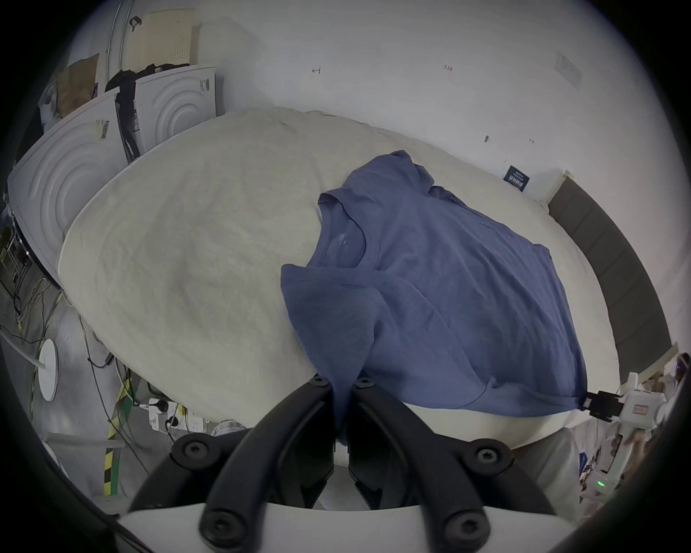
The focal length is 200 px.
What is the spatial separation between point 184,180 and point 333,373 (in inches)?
18.53

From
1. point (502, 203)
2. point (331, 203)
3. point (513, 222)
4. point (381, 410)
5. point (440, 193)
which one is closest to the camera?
point (381, 410)

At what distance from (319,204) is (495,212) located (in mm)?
527

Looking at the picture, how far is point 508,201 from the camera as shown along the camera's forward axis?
60.7 centimetres

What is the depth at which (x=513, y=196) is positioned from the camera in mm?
688

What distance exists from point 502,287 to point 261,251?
1.194 feet

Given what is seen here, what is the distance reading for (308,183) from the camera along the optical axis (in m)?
0.353

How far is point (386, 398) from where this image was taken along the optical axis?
74 mm

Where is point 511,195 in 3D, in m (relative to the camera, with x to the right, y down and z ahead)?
(0.766, -0.379, 0.695)

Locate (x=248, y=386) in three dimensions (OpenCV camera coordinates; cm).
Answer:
(-8.9, 10.0, 15.7)

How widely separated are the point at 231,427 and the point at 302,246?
220mm

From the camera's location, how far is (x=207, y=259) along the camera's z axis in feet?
0.732

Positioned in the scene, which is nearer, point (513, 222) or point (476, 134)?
point (513, 222)

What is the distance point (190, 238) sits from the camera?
0.235 meters

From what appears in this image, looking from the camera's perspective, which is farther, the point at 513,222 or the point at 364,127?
the point at 364,127

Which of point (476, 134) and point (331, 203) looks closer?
point (331, 203)

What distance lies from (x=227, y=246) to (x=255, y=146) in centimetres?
37.0

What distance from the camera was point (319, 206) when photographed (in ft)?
1.014

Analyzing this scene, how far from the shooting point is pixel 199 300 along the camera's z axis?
191mm

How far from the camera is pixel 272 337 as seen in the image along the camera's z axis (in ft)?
0.618

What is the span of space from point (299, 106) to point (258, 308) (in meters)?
1.199

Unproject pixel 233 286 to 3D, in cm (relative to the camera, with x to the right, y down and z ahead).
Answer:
(-12.7, 1.0, 21.0)

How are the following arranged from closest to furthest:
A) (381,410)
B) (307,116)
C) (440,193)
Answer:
(381,410) → (440,193) → (307,116)
